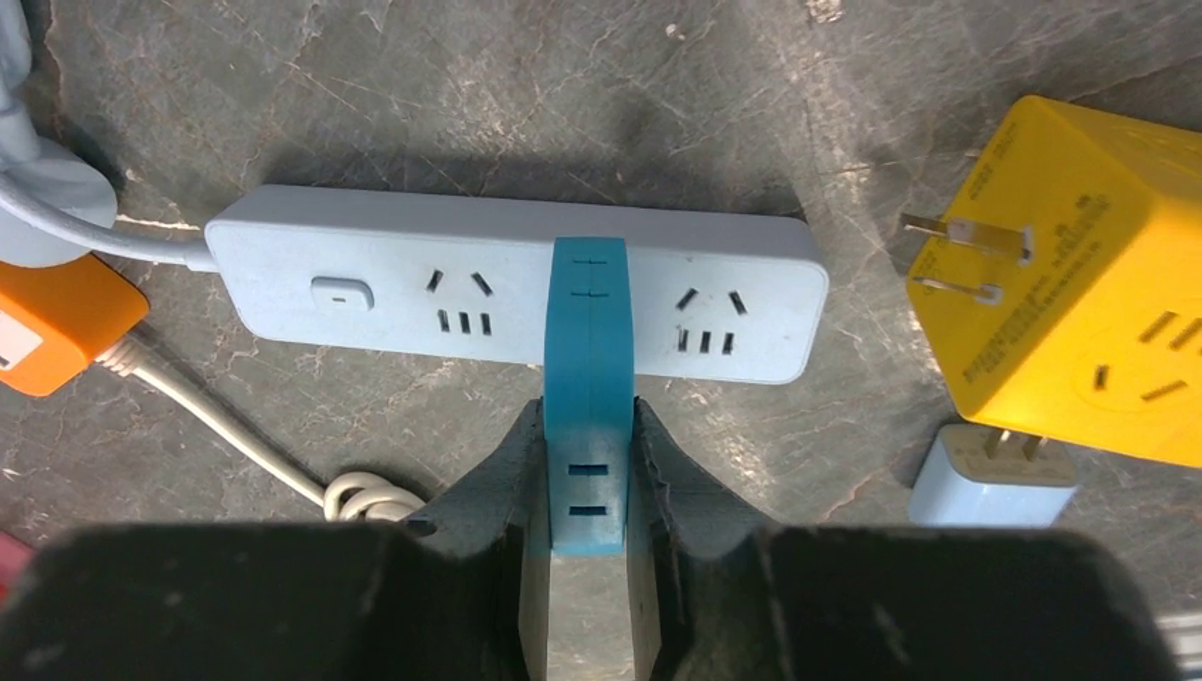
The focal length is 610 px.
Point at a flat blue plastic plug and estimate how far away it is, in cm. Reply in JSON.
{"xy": [587, 339], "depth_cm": 11.3}
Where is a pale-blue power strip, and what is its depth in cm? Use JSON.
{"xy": [383, 291], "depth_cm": 17.6}
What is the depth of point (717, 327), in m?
0.171
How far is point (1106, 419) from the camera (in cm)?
13.5
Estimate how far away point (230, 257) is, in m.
0.175
